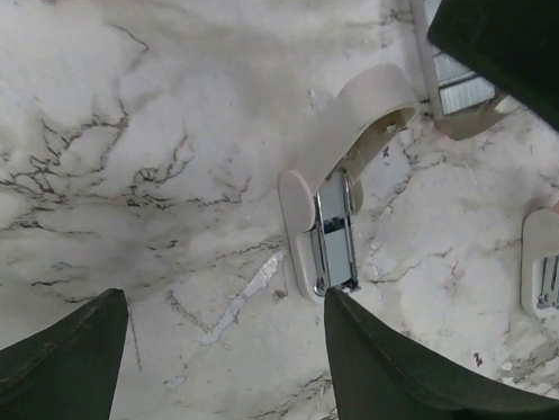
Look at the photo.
The point at 106,14 has a depth from the camera of 175 mm.
In this photo, of the point at 550,387 and the point at 186,319, the one closer to the camera is the point at 186,319.
Relative to the camera, the point at 203,386 sits at a depth of 207 mm.
The estimated depth of the point at 402,211 from the camera is 244 mm.
Looking through the camera, the point at 6,259 is about 167 mm away.
Measured from the camera, the point at 423,200 is 250 mm away.
The real-world distance between the point at 203,386 and the point at 6,259 is approximately 96 mm.
